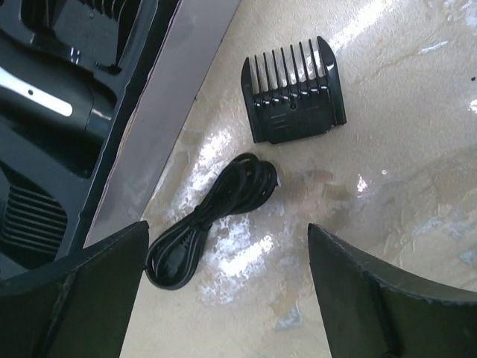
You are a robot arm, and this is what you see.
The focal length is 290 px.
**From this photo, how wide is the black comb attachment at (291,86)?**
4.9 cm

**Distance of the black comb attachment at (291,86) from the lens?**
15.0 cm

